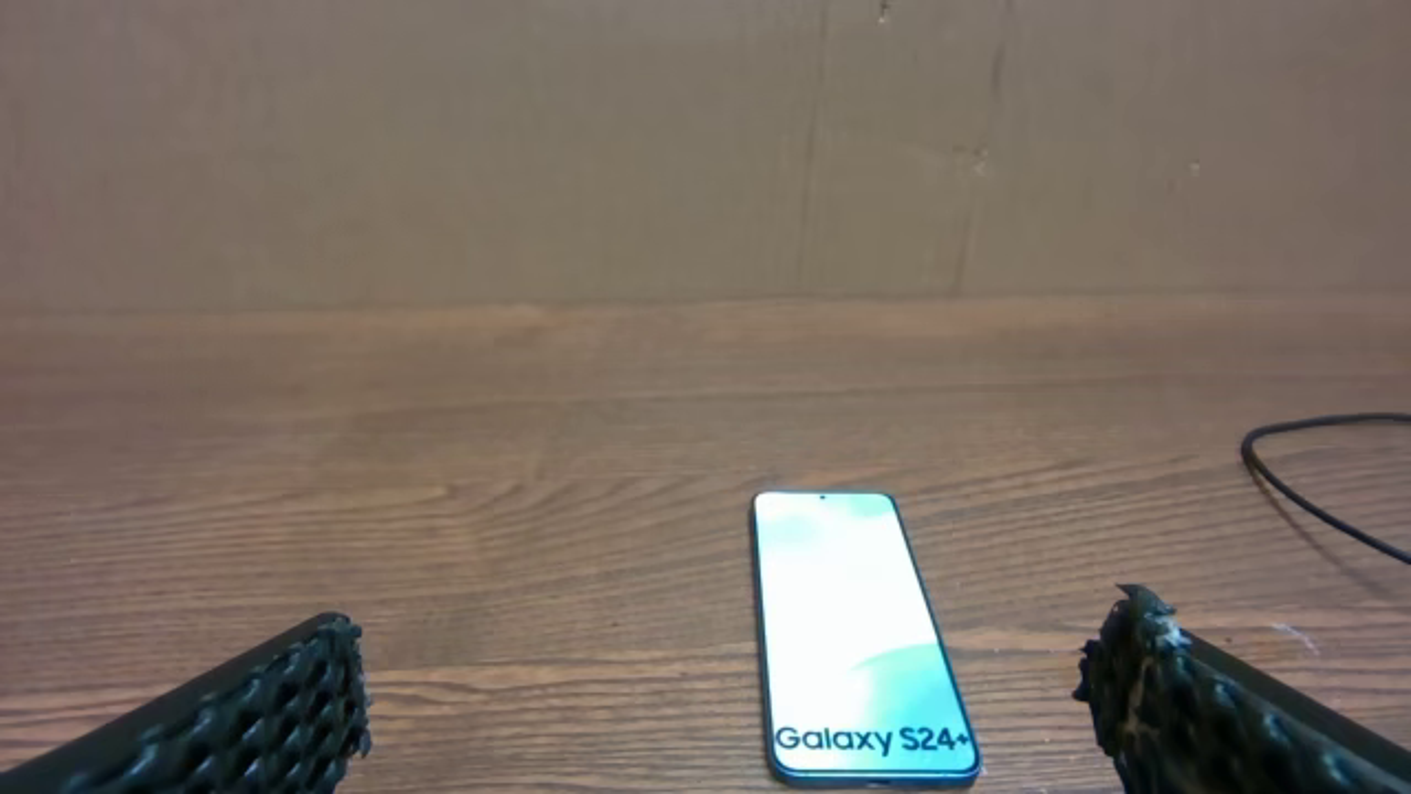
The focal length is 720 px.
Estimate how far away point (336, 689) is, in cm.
8.9
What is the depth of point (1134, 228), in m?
0.630
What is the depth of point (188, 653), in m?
0.292
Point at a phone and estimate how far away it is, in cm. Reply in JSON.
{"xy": [865, 709], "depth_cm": 26.8}
